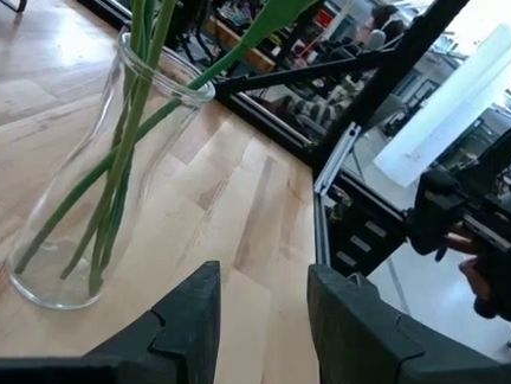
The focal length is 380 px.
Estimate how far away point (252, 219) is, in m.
0.432
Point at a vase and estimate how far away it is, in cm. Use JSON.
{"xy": [70, 244], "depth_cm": 20.3}
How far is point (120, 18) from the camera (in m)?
0.675
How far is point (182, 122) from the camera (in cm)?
17.5
